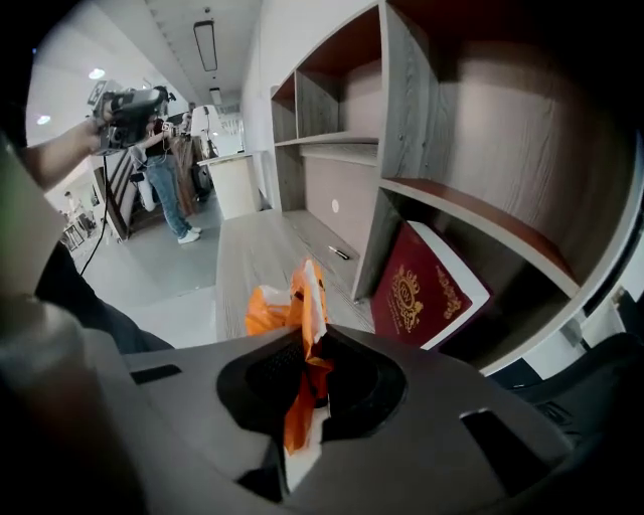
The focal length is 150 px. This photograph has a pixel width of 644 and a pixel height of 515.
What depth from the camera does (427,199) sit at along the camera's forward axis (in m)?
0.14

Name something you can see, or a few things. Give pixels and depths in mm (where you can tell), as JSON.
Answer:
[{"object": "person", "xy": [162, 151]}, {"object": "dark red booklet", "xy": [428, 293], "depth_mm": 146}]

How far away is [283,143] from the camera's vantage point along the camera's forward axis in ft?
1.58

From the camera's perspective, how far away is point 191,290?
0.86m

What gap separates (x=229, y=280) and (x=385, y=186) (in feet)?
1.47

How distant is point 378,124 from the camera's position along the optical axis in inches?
10.80

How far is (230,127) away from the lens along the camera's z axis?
364.5cm

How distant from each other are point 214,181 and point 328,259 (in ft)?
3.66

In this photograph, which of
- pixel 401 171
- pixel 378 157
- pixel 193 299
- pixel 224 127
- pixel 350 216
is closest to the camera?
pixel 378 157

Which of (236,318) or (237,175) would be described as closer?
(236,318)

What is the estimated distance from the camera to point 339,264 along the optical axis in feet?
1.52

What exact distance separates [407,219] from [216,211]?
2.56 metres

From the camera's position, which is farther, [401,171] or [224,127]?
[224,127]

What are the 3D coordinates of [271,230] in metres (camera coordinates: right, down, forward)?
(-0.201, -0.093, 0.629)

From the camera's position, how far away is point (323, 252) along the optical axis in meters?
0.51

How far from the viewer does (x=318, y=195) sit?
646 mm

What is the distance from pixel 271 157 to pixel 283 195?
83.1 cm

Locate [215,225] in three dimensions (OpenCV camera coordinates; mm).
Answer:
(-1258, -329, 1648)
